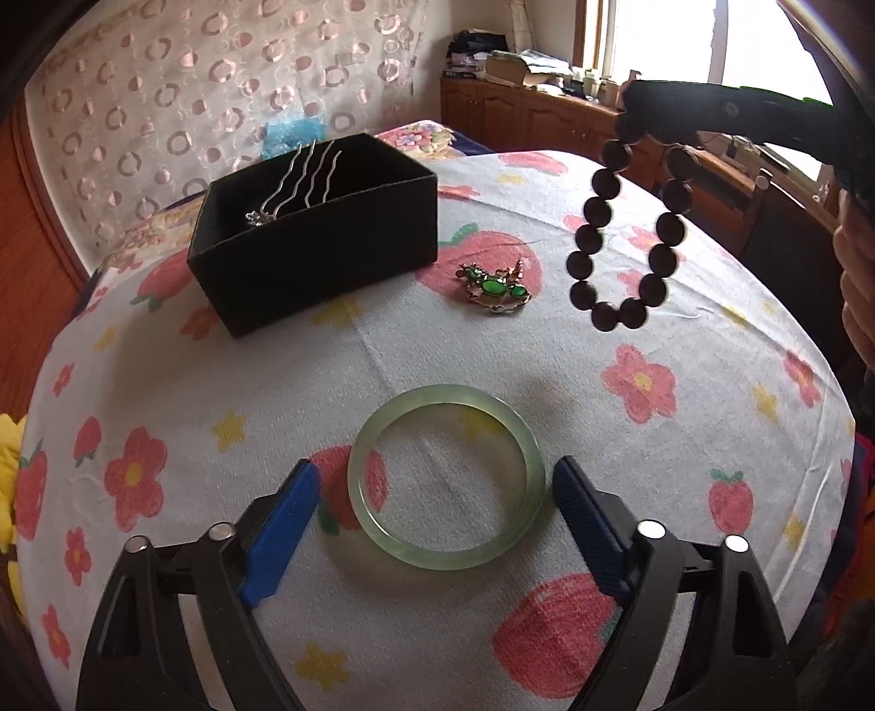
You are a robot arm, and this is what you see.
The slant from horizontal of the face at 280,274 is 89°.
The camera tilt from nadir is 38°.
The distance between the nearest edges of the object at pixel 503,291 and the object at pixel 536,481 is 49 mm.
